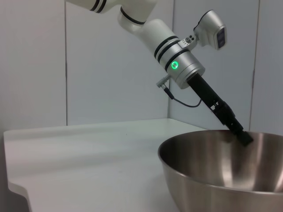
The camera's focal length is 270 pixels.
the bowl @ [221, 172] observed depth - 0.45 m
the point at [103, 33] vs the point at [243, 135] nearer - the point at [243, 135]
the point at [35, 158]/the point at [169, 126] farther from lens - the point at [169, 126]
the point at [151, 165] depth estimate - 0.55 m
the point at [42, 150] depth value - 0.63 m
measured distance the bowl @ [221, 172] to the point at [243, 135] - 0.07 m
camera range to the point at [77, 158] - 0.58 m
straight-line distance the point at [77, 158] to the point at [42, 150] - 0.11 m
